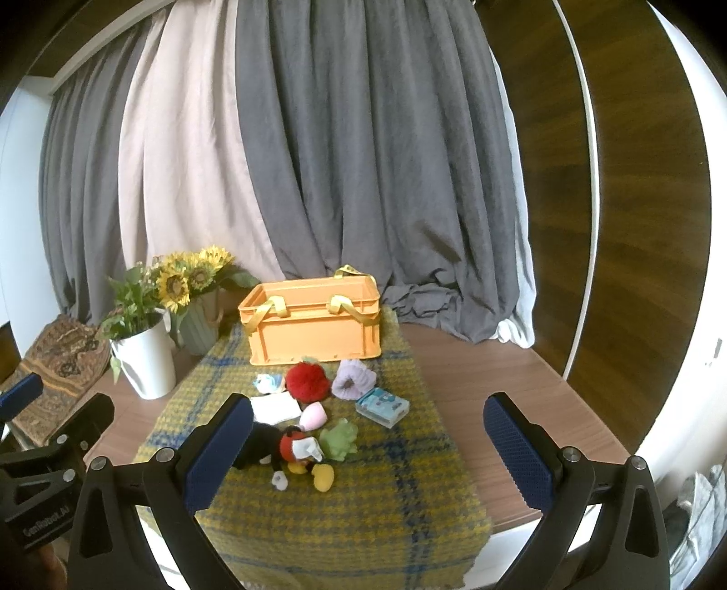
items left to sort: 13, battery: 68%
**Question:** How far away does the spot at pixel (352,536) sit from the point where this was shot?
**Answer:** About 9.4 in.

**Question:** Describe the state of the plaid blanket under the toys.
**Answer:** Spread out

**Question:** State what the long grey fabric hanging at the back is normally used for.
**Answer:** It is used to cover a window and block out light.

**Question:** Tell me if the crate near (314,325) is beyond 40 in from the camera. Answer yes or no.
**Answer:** No.

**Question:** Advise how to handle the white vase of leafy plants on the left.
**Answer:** Keep it upright and grip gently

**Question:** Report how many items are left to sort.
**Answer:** 13 items

